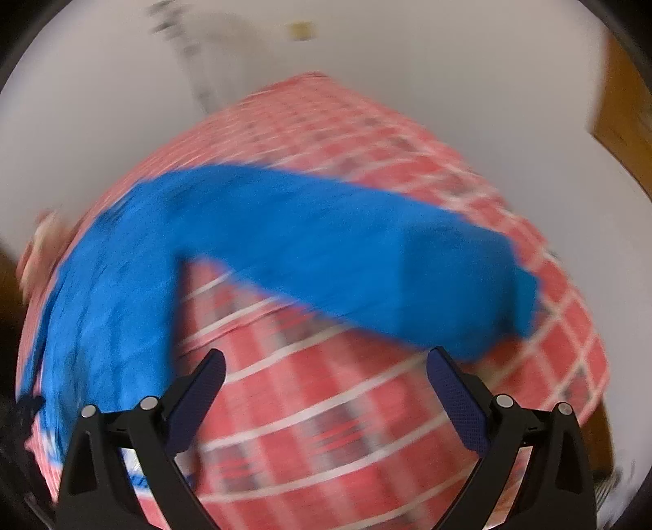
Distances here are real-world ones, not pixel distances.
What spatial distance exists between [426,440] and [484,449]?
0.106 metres

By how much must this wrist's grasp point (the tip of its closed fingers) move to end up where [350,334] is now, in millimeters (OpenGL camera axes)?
(18, -7, -60)

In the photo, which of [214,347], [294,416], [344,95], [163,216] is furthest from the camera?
[344,95]

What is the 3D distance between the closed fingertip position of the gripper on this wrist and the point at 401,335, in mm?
74

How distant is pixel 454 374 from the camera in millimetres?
82

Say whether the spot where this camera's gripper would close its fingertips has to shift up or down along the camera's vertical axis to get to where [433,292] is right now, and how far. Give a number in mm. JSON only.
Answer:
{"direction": "up", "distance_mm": 26}

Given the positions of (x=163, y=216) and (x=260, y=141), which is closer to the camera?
(x=163, y=216)

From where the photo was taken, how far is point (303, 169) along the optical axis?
0.306 meters

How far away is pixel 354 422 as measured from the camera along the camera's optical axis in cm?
15.5

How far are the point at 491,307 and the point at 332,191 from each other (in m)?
0.198

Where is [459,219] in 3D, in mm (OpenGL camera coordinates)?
(130, 57, -216)

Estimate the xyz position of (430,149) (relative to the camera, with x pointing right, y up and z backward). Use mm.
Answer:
(140, 173, -284)

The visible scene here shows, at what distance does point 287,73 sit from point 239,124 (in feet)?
2.161

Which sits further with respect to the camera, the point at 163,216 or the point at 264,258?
the point at 163,216

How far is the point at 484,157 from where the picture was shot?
0.810m

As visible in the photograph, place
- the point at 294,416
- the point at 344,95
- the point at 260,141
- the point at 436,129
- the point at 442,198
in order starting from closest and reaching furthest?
the point at 294,416, the point at 442,198, the point at 260,141, the point at 344,95, the point at 436,129

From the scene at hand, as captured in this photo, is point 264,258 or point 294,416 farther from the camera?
point 264,258

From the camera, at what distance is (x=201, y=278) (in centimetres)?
25.2

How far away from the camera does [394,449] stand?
0.457ft

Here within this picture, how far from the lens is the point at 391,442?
14.3 cm

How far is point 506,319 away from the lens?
15.7cm

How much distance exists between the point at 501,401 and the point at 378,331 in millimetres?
125

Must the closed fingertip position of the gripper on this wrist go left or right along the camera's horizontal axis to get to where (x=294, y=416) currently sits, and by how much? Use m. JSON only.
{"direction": "left", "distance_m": 0.025}

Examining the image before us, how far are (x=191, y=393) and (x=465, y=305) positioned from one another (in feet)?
0.593

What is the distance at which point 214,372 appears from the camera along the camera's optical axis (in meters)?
0.095

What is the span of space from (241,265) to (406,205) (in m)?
0.176

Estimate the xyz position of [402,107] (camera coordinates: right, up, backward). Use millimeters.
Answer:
(422, 944, -1112)
